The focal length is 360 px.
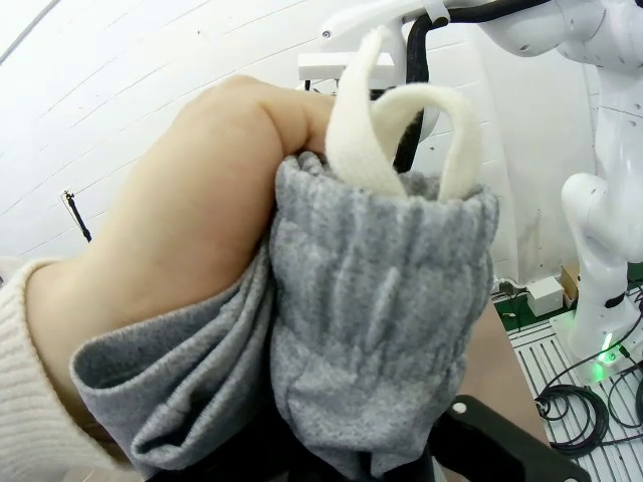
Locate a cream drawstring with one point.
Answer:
(393, 127)

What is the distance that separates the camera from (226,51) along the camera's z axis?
4.950ft

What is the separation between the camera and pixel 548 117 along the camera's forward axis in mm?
1435

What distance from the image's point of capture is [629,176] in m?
0.425

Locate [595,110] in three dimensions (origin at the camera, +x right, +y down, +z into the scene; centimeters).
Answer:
(139.3, -68.8, 137.0)

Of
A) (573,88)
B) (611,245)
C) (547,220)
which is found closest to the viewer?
(611,245)

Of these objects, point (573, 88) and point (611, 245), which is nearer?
point (611, 245)

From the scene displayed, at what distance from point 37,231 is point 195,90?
164.8 cm

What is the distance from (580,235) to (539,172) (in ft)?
3.848

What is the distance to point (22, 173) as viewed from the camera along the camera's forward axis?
1.856 m

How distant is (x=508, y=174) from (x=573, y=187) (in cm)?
109.9

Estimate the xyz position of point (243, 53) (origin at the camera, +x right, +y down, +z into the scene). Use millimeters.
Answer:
(-359, -903, 1512)

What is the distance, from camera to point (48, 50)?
1458 millimetres

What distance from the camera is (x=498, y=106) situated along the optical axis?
4.814 ft

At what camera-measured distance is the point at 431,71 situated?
1.465 metres

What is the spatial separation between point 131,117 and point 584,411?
2168mm

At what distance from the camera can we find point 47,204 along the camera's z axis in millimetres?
1955

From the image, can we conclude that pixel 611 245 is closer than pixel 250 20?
Yes
